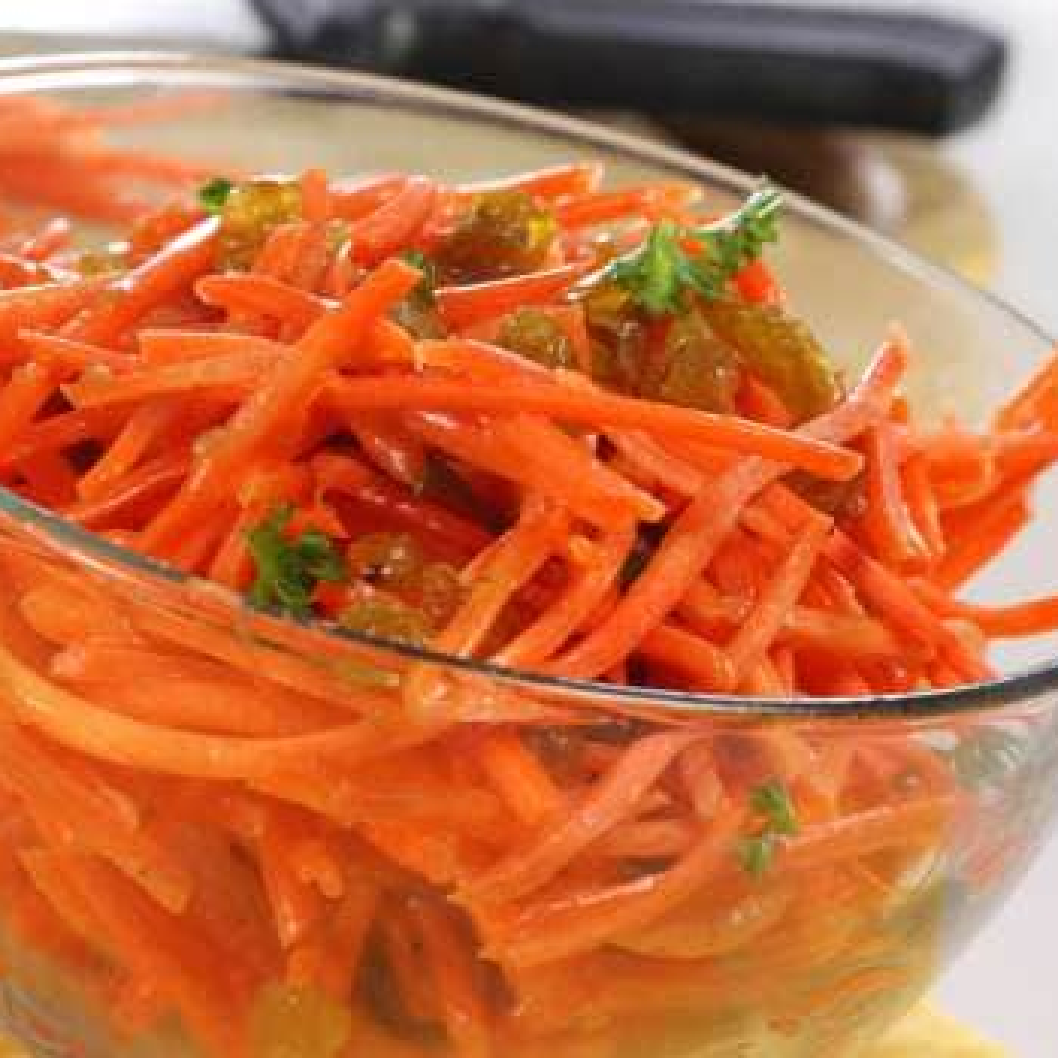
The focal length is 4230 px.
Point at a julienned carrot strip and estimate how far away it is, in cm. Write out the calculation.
Position in the image: (593, 415)
Edges: (334, 385), (860, 464)
Size in pixels = sqrt((860 - 334)**2 + (464 - 385)**2) = 532 px
Real size ~ 5.7 cm
Distance = focal length * real size / size in pixels = 4230 * 5.7 / 532 = 45.3 cm
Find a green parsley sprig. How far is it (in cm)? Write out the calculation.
Position in the image: (699, 270)
Edges: (621, 288), (781, 210)
Size in pixels = sqrt((781 - 621)**2 + (288 - 210)**2) = 178 px
Real size ~ 2.0 cm
Distance = focal length * real size / size in pixels = 4230 * 2.0 / 178 = 47.5 cm
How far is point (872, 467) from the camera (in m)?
0.476
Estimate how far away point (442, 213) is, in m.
0.497
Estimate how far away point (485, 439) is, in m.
0.451
